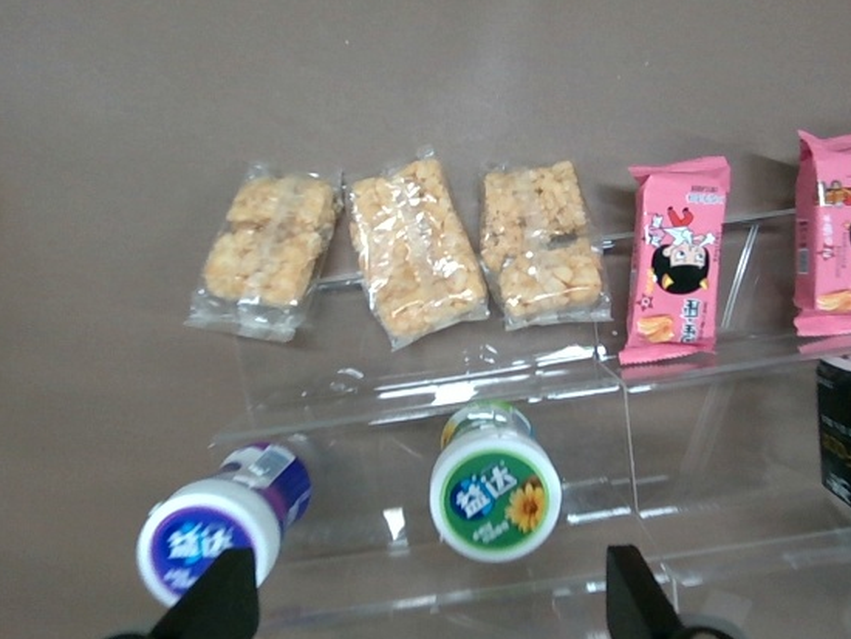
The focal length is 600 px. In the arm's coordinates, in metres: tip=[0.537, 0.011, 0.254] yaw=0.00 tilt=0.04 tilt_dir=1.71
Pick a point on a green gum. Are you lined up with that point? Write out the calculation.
Green gum: at (497, 492)
Going straight down, the gripper lands at: (453, 454)
Offset right in the picture ≈ 0.018 m
Offset up in the picture ≈ -0.016 m
Picture right, in the arm's axes = (cos(yaw), sin(yaw)) = (cos(0.00), sin(0.00)) = (1.000, 0.000)
Picture up, in the arm's axes = (-sin(yaw), cos(yaw)) = (0.000, 1.000)
Move = offset right × picture right + offset up × picture up = 0.018 × (1.000, 0.000) + (-0.016) × (0.000, 1.000) = (0.018, -0.016) m
Goal = tip + move = (0.537, 0.011) + (0.018, -0.016) = (0.555, -0.005) m
Distance to move = √(0.018² + (-0.016)²) = 0.024 m
Lined up (within 0.02 m)? 0.024 ≥ 0.02, so no
